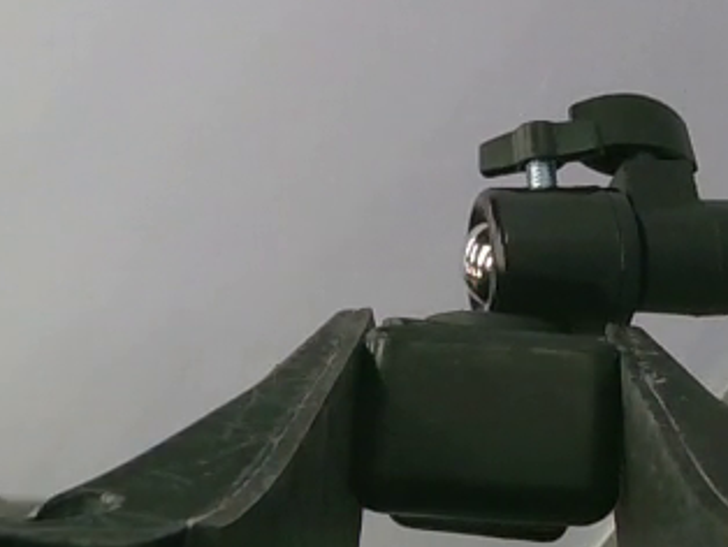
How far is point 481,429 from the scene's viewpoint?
0.108 meters

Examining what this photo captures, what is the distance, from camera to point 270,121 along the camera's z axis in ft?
2.326

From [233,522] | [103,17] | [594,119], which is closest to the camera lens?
[233,522]

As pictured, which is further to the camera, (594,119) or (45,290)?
(45,290)

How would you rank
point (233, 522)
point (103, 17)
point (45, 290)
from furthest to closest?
point (45, 290) → point (103, 17) → point (233, 522)

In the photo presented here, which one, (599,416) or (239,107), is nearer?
(599,416)

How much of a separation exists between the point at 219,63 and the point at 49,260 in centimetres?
19.5

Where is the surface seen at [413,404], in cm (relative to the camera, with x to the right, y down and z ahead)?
(0.6, 1.6, 11.2)

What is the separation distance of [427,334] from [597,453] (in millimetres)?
26

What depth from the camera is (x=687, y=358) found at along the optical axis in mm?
838

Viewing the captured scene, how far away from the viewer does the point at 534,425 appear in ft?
0.351

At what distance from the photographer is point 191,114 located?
2.296 feet

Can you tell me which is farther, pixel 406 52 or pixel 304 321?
pixel 304 321

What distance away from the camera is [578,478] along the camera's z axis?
0.106 m

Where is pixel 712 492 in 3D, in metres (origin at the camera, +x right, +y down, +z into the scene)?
(0.031, 0.019, 0.077)

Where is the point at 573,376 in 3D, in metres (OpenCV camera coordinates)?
(0.025, 0.013, 0.108)

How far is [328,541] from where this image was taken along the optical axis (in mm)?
118

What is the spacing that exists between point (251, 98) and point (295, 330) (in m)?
0.192

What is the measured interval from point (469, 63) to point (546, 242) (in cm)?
60.0

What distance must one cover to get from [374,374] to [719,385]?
2.546 feet

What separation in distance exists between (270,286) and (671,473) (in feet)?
2.190

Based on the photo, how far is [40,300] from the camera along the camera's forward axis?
2.389 ft

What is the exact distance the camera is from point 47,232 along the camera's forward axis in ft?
2.340
